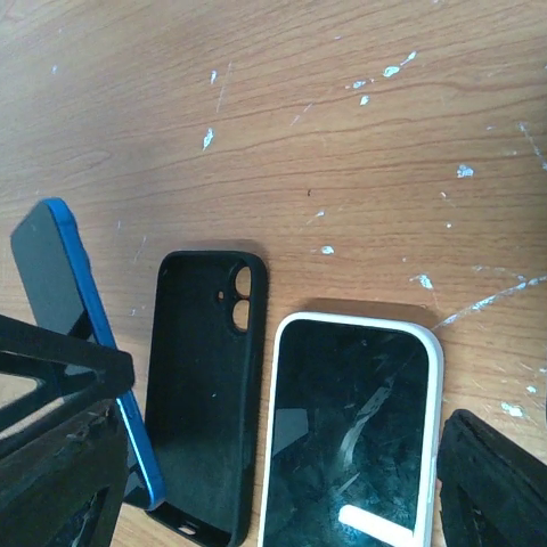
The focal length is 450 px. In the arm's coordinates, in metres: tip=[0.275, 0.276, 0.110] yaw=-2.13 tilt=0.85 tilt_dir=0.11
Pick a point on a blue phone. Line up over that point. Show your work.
Blue phone: at (57, 275)
Where the gripper would land: (425, 385)
Error right in the picture ≈ -0.144 m
Error up in the picture ≈ 0.048 m
Picture right, in the arm's axes = (cos(yaw), sin(yaw)) = (cos(-2.13), sin(-2.13)) = (-0.531, -0.848)
Picture up, in the arm's axes = (-sin(yaw), cos(yaw)) = (0.848, -0.531)
Move = error right * picture right + error up * picture up = -0.144 * (-0.531, -0.848) + 0.048 * (0.848, -0.531) = (0.117, 0.097) m
New position = tip + move = (0.275, 0.276) + (0.117, 0.097) = (0.392, 0.373) m
Distance to move = sqrt(0.117^2 + 0.097^2) = 0.152 m
Lined up before moving (within 0.02 m)? 0.152 >= 0.02, so no
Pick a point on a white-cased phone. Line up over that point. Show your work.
White-cased phone: at (353, 433)
Where the gripper would land: (425, 385)
Error right in the picture ≈ -0.030 m
Error up in the picture ≈ -0.021 m
Picture right, in the arm's axes = (cos(yaw), sin(yaw)) = (cos(-2.13), sin(-2.13)) = (-0.531, -0.848)
Picture up, in the arm's axes = (-sin(yaw), cos(yaw)) = (0.848, -0.531)
Move = error right * picture right + error up * picture up = -0.030 * (-0.531, -0.848) + (-0.021) * (0.848, -0.531) = (-0.002, 0.037) m
New position = tip + move = (0.275, 0.276) + (-0.002, 0.037) = (0.273, 0.313) m
Distance to move = sqrt((-0.002)^2 + 0.037^2) = 0.037 m
Lined up before moving (within 0.02 m)? 0.037 >= 0.02, so no
